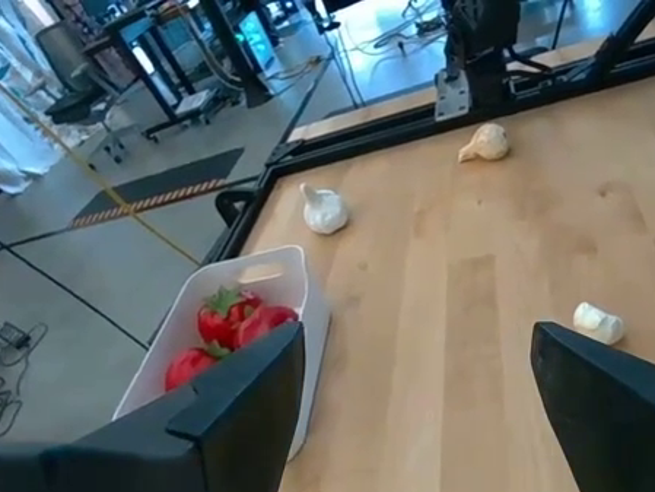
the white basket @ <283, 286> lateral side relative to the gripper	left
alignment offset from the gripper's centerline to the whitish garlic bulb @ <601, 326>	right 150 millimetres; down 102 millimetres
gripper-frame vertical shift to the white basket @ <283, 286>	down 132 millimetres
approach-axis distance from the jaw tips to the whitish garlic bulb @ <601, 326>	211 millimetres
